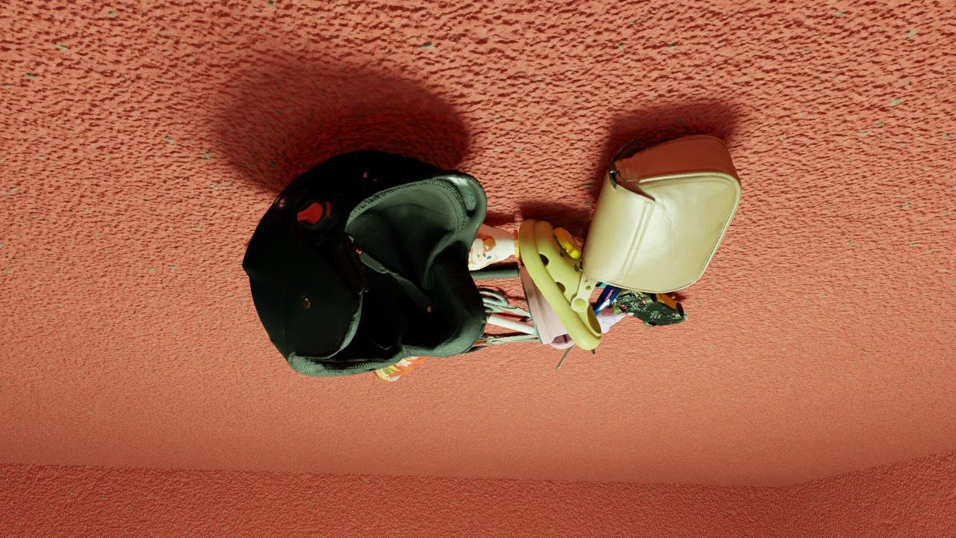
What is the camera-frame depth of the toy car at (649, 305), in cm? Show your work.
Edges: (610, 306), (684, 313)
Actual span across the line of sight ≈ 11.8 cm
Apparent span = √((684 - 610)² + (313 - 306)²) = 74 px
Focal length ≈ 690 px
Distance = focal length · actual span / apparent span = 690 · 11.8 / 74 = 110.0 cm
